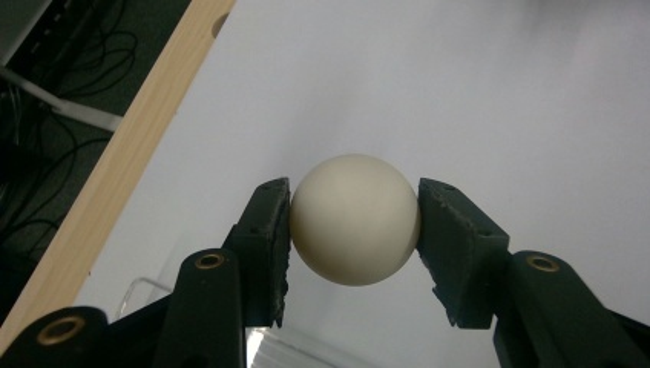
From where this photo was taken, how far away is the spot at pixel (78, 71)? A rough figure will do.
The spot at pixel (78, 71) sits about 150 cm away.
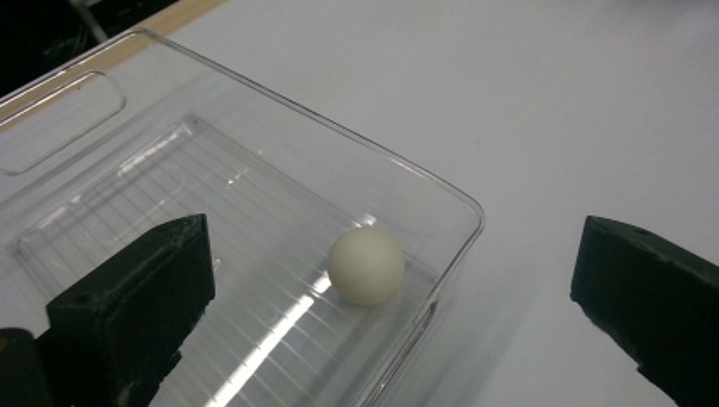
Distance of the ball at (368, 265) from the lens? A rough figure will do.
Estimated at 18 cm.
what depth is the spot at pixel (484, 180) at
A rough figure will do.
Approximately 26 cm.
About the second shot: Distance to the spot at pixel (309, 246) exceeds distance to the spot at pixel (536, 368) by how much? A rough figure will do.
Roughly 5 cm farther from the camera.
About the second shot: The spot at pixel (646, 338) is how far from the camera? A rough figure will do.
Approximately 7 cm.
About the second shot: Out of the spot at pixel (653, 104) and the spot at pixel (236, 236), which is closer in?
That's the spot at pixel (236, 236).
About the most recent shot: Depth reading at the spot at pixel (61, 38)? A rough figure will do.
About 131 cm.
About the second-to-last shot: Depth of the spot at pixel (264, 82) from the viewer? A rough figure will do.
39 cm, roughly.
